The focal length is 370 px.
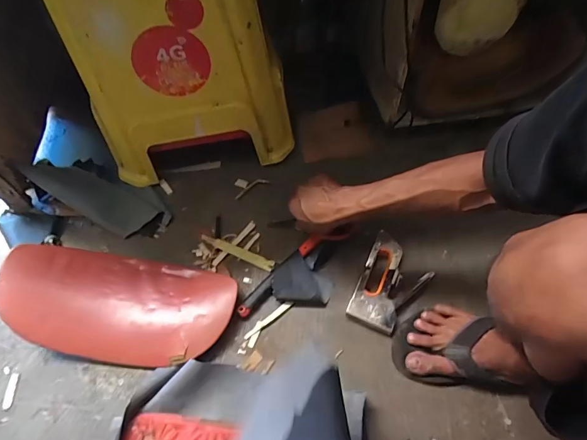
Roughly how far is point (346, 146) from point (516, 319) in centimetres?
59.9

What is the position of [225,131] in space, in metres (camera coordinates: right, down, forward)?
(-0.129, -0.168, 0.699)

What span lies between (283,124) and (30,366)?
0.607 m

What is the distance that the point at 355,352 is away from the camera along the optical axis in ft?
1.994

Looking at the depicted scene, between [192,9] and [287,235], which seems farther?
[287,235]

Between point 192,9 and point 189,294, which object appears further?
point 189,294

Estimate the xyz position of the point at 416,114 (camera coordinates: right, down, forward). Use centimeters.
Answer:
(25.8, -22.1, 76.6)

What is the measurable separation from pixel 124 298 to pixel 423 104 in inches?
26.92

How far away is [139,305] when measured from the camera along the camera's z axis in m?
0.634

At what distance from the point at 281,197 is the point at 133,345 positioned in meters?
0.385

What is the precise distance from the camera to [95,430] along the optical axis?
1.840ft

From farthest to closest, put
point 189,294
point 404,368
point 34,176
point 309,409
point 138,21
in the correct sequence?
point 34,176, point 189,294, point 404,368, point 138,21, point 309,409

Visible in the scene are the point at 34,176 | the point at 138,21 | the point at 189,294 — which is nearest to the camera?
the point at 138,21

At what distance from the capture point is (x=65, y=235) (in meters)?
0.721

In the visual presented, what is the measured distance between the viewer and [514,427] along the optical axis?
21.70 inches

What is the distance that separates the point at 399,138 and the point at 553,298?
65.7 cm

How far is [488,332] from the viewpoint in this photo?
1.847 ft

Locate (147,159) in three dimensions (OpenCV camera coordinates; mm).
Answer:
(-281, -116, 713)

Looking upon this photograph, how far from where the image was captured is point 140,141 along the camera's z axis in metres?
0.676

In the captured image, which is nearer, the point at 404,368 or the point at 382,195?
the point at 382,195

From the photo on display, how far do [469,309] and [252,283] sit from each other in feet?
1.303

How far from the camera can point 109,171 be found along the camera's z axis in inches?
32.17

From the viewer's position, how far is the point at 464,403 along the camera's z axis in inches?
22.52
